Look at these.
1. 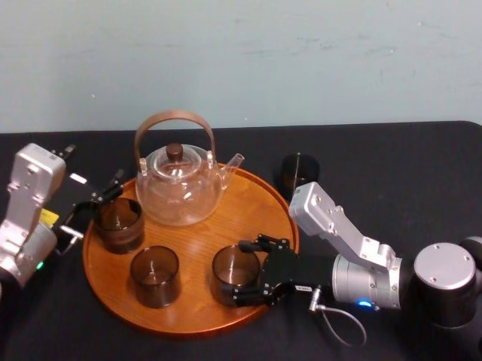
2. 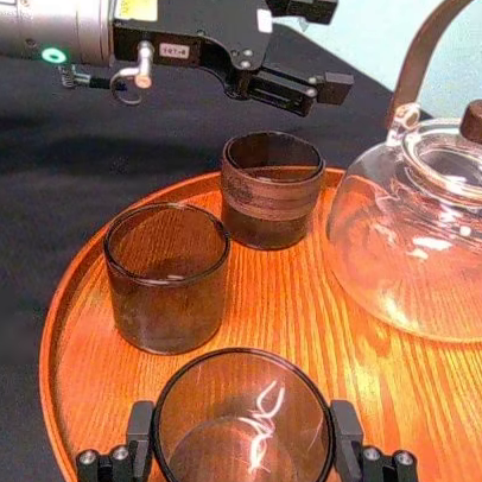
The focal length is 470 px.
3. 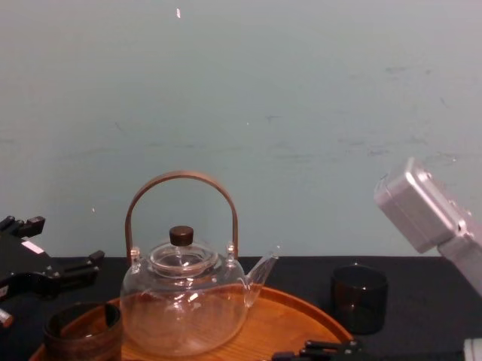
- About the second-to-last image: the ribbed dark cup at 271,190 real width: 2.6 inches.
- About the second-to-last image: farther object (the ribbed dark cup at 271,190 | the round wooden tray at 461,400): The ribbed dark cup.
